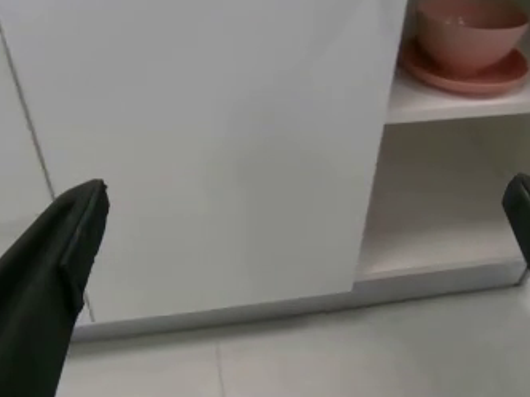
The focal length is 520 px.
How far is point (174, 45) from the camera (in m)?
0.492
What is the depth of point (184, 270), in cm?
67.7
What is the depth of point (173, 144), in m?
0.558
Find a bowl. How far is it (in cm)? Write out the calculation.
Position in the image: (463, 42)
Edges: (417, 35), (522, 35)
Apparent span = 522 - 417 = 105 px
Real span ≈ 12.4 cm
Depth = focal length * real span / apparent span = 520 * 12.4 / 105 = 61.4 cm
